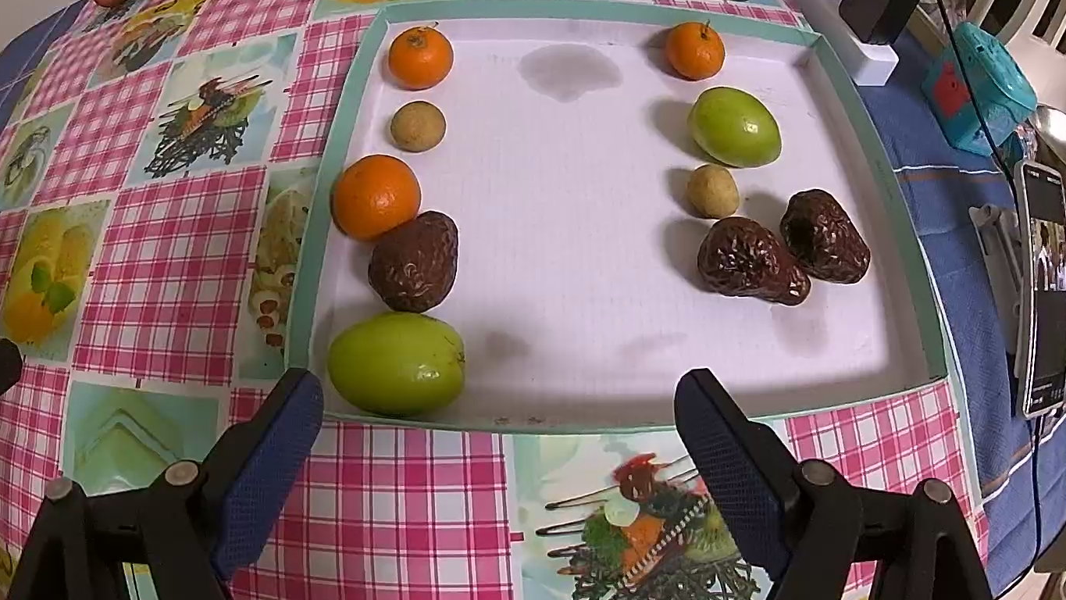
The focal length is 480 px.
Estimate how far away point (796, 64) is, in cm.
26.6
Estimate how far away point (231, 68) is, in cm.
29.0
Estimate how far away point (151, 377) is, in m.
0.188
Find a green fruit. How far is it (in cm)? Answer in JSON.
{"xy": [734, 126], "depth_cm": 20.4}
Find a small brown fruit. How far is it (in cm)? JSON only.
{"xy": [418, 126], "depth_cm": 22.2}
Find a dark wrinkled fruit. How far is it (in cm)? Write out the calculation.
Position in the image: (414, 262)
Edge pixels: (370, 260), (458, 264)
Size in the image = √((458 − 370)² + (264 − 260)²) = 88 px
Actual size ≈ 3.5 cm
Depth = focal length × actual size / size in the image = 480 × 3.5 / 88 = 19.1 cm
